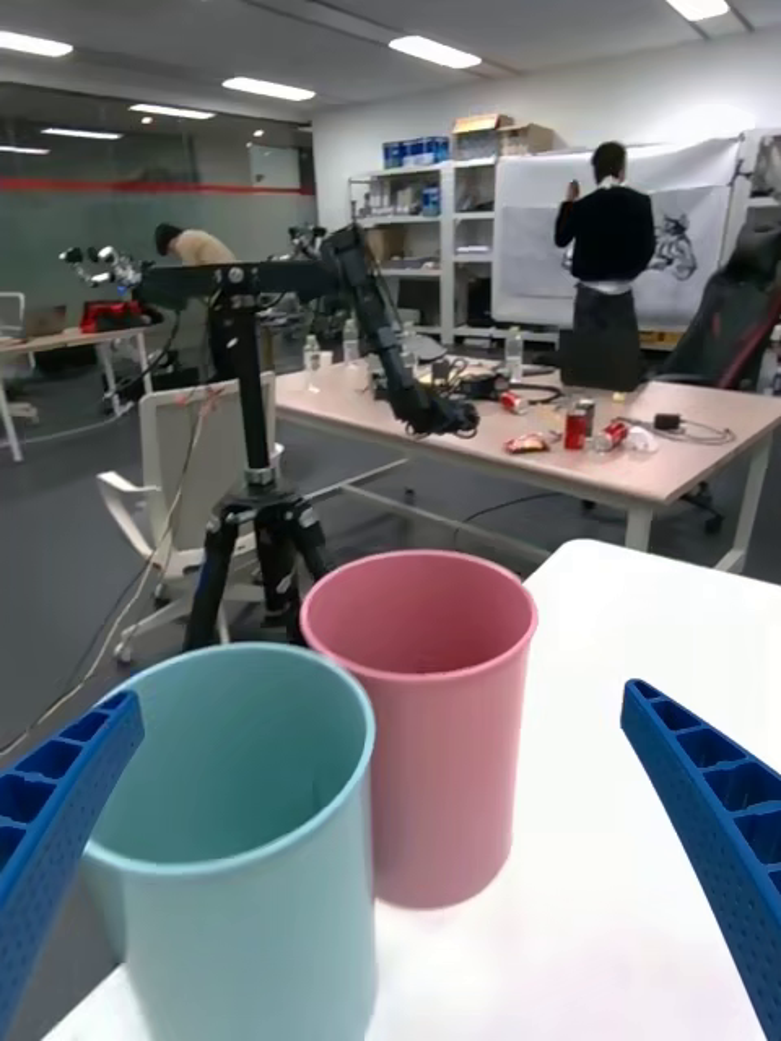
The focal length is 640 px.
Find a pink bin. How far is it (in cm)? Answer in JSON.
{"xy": [427, 716], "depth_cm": 38.7}
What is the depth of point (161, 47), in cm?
542.1
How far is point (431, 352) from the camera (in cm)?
289.7
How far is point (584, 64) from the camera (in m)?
6.034
